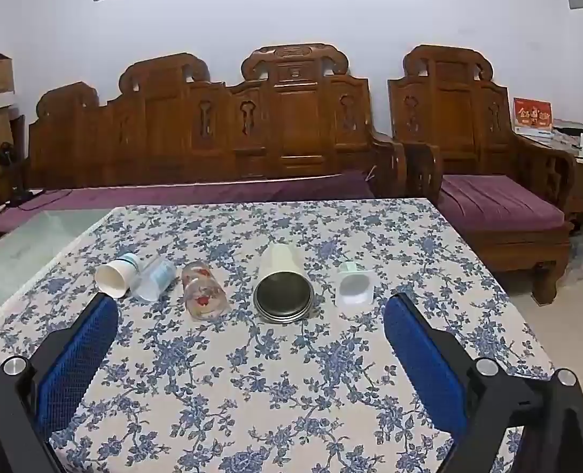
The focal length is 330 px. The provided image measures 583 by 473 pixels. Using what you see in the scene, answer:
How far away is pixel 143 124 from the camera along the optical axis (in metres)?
1.565

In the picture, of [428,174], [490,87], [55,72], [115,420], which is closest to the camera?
[115,420]

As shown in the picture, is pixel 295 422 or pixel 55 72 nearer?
pixel 295 422

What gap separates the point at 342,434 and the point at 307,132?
4.600 feet

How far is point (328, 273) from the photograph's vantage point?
0.625 meters

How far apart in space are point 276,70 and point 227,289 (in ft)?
4.131

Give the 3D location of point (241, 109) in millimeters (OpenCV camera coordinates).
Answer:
(-240, -623, 1521)

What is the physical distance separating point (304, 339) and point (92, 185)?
1745mm

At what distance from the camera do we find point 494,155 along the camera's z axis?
145.4cm

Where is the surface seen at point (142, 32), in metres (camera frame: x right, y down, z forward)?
(-0.793, -1.110, 1.409)

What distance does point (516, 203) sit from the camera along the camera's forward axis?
106.7 centimetres

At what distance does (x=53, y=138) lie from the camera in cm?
160.6

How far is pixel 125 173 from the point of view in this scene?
1.629m

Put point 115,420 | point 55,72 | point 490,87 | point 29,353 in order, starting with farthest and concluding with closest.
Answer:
point 55,72
point 490,87
point 29,353
point 115,420

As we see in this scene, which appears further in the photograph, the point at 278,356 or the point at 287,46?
the point at 287,46

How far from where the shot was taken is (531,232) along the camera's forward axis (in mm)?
995

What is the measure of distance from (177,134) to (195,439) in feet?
5.058

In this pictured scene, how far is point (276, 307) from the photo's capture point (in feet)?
1.655

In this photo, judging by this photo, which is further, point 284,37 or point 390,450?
point 284,37

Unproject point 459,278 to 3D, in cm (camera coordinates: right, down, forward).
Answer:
(32.2, 8.5, 56.9)

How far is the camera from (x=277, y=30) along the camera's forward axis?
1.400 metres

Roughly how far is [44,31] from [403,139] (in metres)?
2.314

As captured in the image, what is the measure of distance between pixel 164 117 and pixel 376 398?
163.5 centimetres
